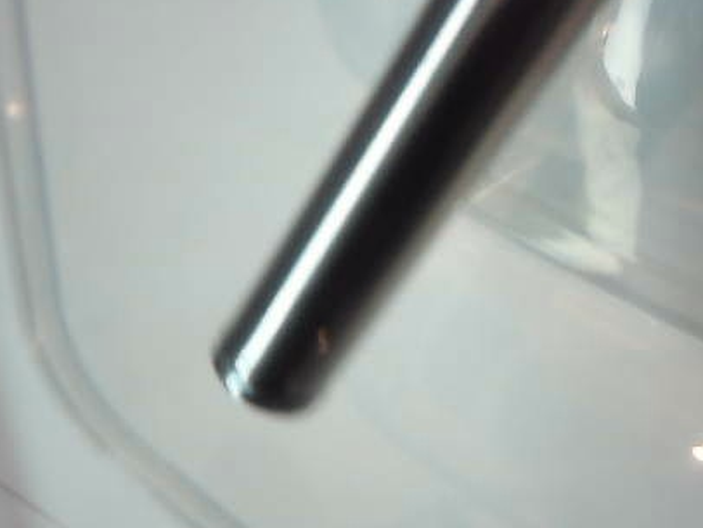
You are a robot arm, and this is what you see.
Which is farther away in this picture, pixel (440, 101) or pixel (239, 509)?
pixel (239, 509)

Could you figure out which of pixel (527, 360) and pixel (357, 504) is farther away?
pixel (357, 504)

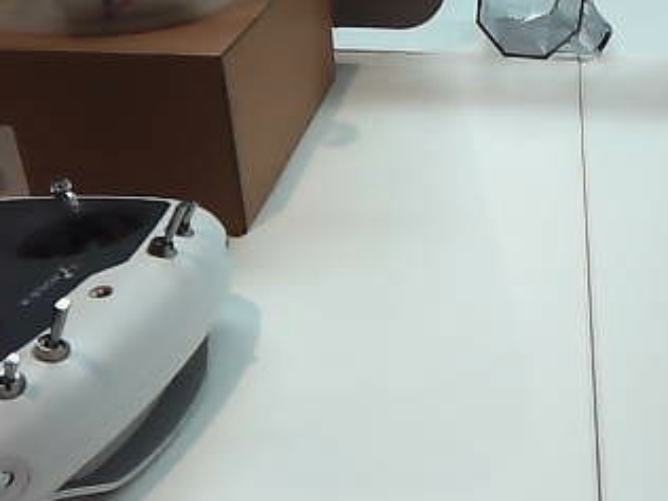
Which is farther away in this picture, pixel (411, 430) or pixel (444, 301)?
pixel (444, 301)

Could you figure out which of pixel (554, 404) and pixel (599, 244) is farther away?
pixel (599, 244)

